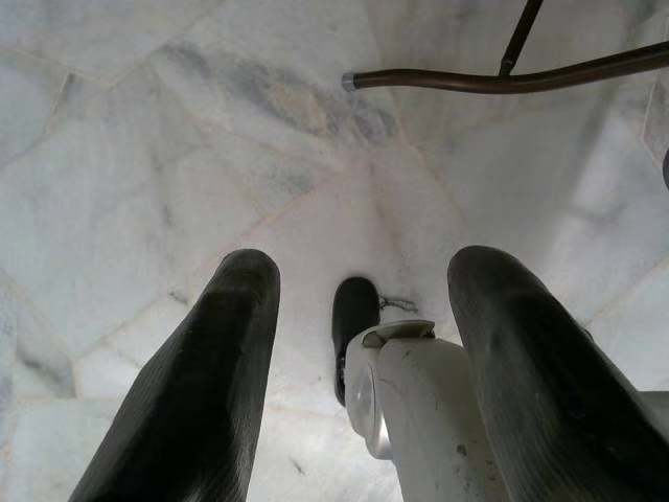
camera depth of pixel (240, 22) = 647 mm
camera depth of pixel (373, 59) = 646 mm
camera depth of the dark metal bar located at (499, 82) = 498 mm
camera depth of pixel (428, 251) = 650 mm
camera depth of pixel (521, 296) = 76 mm
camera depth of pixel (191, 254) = 652 mm
